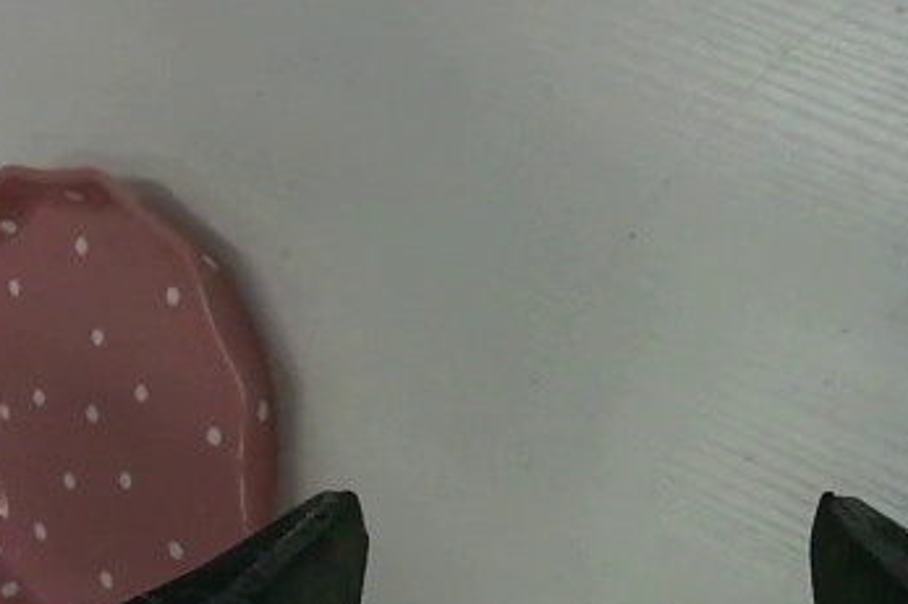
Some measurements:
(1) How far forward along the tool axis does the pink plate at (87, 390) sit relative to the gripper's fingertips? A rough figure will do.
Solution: ~17 cm
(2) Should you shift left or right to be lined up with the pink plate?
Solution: left
